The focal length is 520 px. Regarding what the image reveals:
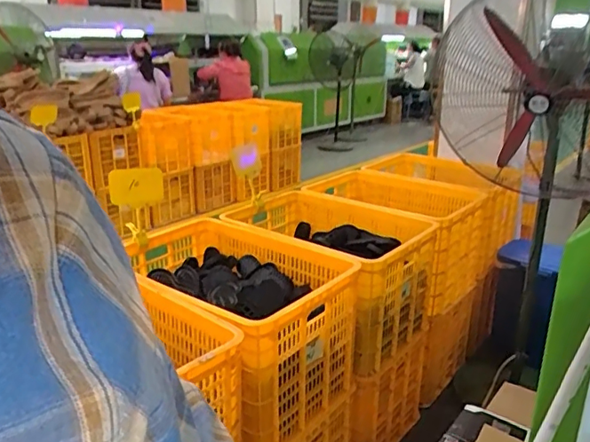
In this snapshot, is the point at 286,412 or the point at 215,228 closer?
the point at 286,412

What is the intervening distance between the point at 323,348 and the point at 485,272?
51.02 inches

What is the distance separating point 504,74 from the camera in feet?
5.325

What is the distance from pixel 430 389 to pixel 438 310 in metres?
0.349

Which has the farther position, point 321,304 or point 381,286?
point 381,286

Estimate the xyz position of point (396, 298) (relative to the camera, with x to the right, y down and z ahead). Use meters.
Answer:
(0.313, 0.239, 1.606)

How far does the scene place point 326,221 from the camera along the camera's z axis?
2108mm

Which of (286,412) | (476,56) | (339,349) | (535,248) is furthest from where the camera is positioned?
(535,248)

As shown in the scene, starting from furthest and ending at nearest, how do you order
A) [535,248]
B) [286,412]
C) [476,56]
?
[535,248] → [476,56] → [286,412]

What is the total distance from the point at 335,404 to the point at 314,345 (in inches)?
10.40

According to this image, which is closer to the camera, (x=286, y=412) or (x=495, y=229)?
(x=286, y=412)

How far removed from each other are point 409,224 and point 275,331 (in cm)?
81.2

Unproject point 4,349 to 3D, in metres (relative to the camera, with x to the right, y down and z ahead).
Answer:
(-0.076, 0.034, 0.137)

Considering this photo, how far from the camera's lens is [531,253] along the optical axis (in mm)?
2304

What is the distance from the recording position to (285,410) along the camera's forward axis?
1254 mm

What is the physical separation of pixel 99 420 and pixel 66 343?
25 mm

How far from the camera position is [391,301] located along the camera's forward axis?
5.198 ft

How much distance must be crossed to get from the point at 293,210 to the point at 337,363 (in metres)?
0.948

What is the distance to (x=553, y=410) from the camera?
0.269 m

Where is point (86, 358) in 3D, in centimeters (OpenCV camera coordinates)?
(-6.4, 4.2, 15.9)

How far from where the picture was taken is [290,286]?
1546 mm

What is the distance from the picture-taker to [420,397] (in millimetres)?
1937

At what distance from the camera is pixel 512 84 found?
64.41 inches
